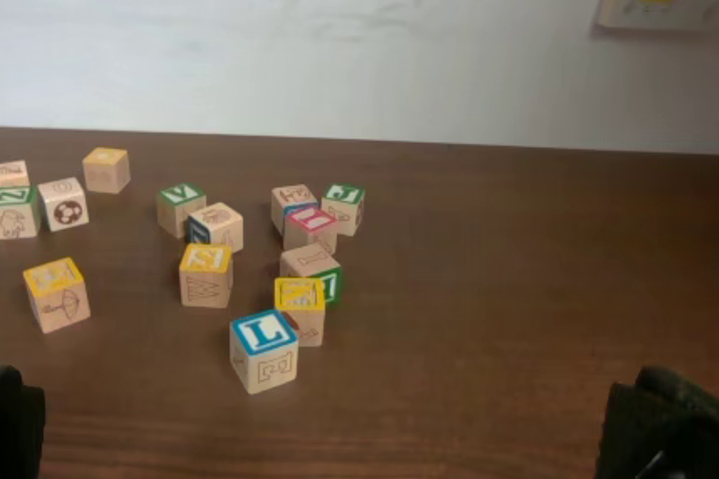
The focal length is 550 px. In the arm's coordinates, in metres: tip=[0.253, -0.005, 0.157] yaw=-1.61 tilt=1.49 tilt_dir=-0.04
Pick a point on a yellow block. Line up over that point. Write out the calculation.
Yellow block: at (297, 292)
Where the gripper would land: below the picture
Offset right in the picture ≈ 0.004 m
Offset up in the picture ≈ 0.201 m
Picture right, in the arm's axes = (cos(yaw), sin(yaw)) = (cos(-1.61), sin(-1.61)) = (-0.039, -0.999)
Picture up, in the arm's axes = (-sin(yaw), cos(yaw)) = (0.999, -0.039)
Move = offset right · picture right + offset up · picture up = 0.004 · (-0.039, -0.999) + 0.201 · (0.999, -0.039) = (0.201, -0.012) m
Target = tip + move = (0.253, -0.005) + (0.201, -0.012) = (0.454, -0.017) m
Distance to move = √(0.201² + (-0.012)²) = 0.201 m
Lined up already (within 0.02 m)? 0.201 ≥ 0.02, so no
